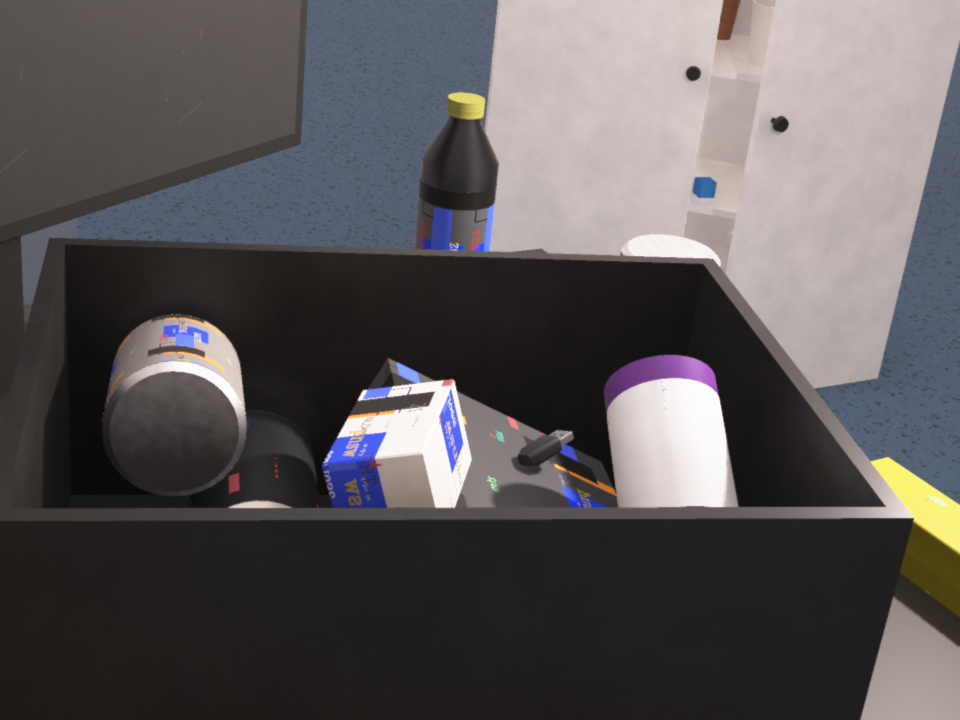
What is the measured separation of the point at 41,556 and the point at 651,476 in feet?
0.995

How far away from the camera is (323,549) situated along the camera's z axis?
618 mm

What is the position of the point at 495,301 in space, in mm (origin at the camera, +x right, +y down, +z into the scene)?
(9, -36, 903)

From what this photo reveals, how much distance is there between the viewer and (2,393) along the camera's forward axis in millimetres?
1007

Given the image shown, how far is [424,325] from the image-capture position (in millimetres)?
903

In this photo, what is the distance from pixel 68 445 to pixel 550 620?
1.217 ft

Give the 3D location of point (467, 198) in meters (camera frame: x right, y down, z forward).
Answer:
(-0.010, -0.130, 1.194)

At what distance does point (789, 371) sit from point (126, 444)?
350 millimetres

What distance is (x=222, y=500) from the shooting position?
80.0 centimetres

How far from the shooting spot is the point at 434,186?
119.6 cm

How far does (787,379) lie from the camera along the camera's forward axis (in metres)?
0.781

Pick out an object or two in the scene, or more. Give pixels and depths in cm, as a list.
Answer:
- can (175, 406): 76.5 cm
- plug (544, 448): 81.8 cm

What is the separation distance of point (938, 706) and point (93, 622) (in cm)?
46.7

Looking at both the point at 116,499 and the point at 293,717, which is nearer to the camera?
the point at 293,717

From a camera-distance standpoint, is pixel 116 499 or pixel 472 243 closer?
pixel 116 499

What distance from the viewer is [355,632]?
640 mm

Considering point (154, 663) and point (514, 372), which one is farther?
point (514, 372)

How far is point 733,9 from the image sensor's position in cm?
292.4
